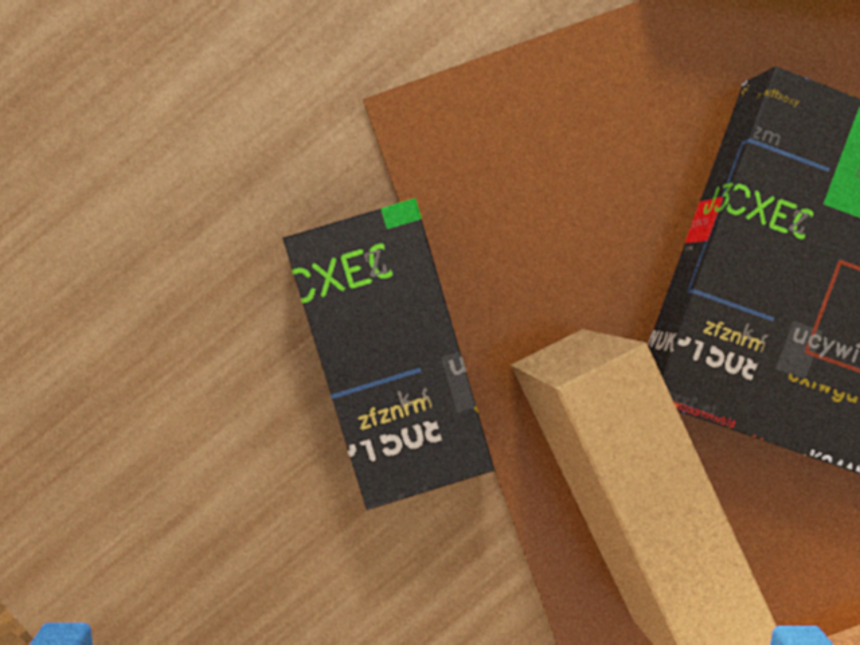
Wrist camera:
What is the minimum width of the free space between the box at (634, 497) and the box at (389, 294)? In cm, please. 1.9
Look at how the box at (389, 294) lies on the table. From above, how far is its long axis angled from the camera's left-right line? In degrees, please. 74
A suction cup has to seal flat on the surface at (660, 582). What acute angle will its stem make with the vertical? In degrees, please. 1
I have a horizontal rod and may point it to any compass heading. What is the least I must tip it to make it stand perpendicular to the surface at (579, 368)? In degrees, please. 1
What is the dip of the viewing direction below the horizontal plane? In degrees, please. 82
